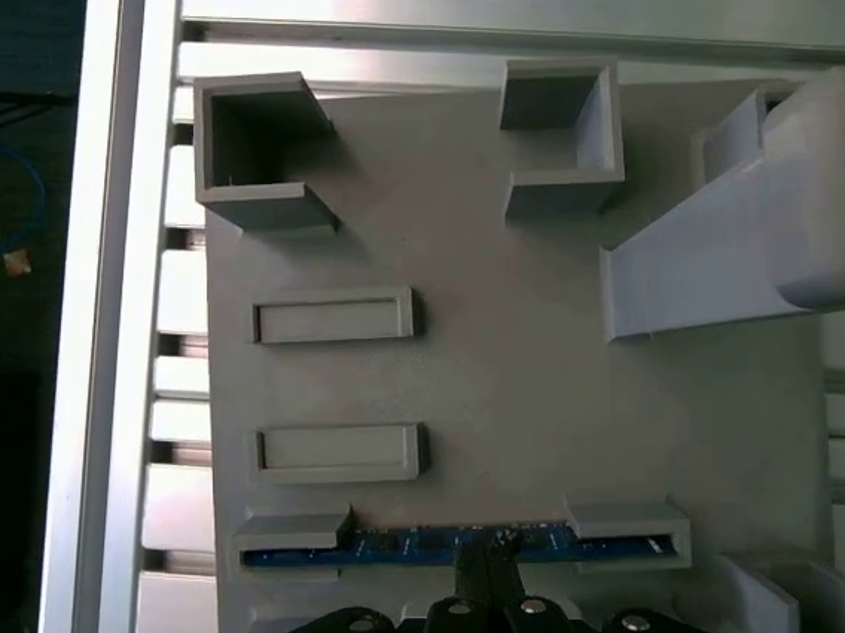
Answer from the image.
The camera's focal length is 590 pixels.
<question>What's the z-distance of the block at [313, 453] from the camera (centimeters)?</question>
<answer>19.7 cm</answer>
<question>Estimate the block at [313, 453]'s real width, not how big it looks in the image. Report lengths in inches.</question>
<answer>0.7 in</answer>
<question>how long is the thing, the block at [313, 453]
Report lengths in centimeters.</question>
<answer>5.5 cm</answer>
